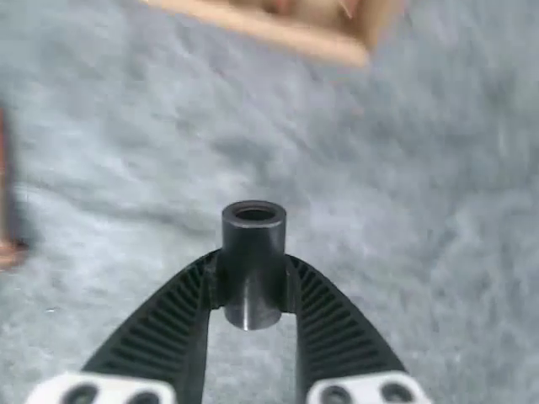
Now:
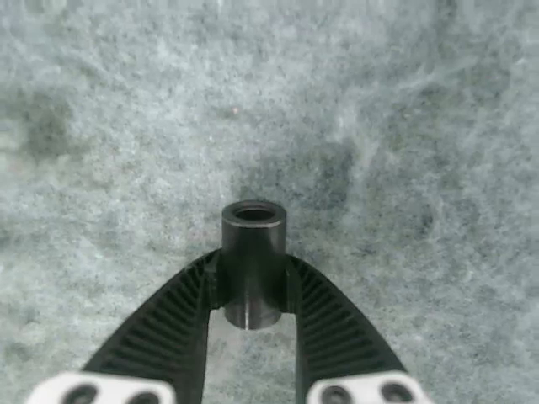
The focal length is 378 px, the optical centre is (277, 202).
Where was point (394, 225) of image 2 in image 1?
[465, 283]
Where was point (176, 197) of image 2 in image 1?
[320, 230]
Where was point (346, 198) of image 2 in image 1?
[438, 258]
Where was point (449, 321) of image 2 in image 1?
[483, 355]
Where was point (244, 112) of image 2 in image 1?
[385, 185]
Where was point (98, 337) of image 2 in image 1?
hidden
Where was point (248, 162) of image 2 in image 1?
[378, 218]
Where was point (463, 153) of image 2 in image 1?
[526, 246]
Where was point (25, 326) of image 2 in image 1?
hidden
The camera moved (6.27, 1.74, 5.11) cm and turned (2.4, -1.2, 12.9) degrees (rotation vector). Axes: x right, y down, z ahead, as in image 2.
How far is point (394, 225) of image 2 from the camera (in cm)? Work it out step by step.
In image 1: (465, 283)
Lens distortion: small
Without the rotation = (465, 283) rotated by (-2.4, 1.2, -12.9) degrees = (492, 255)
Parallax in x = 492 - 394 = 98 px
Pixels from centre = 492 - 277 = 215 px
Depth = (focal length * move right - pixels from centre * move ahead) / parallax = (378 * 6.27 - 215 * 5.11) / 98 = (2370.06 - 1098.65) / 98 = 1271.41 / 98 = 13.0 cm
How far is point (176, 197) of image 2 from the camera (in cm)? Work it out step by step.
In image 1: (320, 230)
Lens distortion: small
Without the rotation = (320, 230) rotated by (-2.4, 1.2, -12.9) degrees = (335, 235)
Parallax in x = 335 - 176 = 159 px
Pixels from centre = 335 - 277 = 58 px
Depth = (focal length * move right - pixels from centre * move ahead) / parallax = (378 * 6.27 - 58 * 5.11) / 159 = (2370.06 - 296.38) / 159 = 2073.68 / 159 = 13.0 cm
